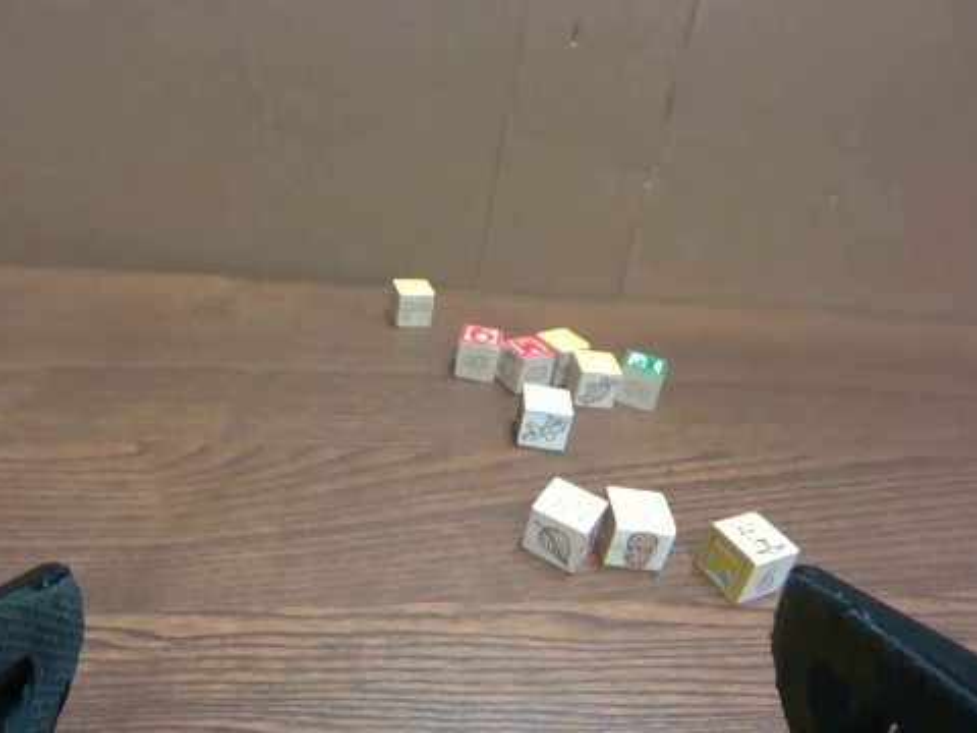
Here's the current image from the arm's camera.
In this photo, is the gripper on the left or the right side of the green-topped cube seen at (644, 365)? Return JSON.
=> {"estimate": "left"}
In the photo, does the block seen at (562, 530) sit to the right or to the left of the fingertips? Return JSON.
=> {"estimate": "right"}
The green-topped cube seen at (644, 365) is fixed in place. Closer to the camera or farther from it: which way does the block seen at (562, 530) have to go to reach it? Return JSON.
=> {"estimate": "farther"}
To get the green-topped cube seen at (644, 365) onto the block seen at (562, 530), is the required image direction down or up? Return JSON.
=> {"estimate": "down"}
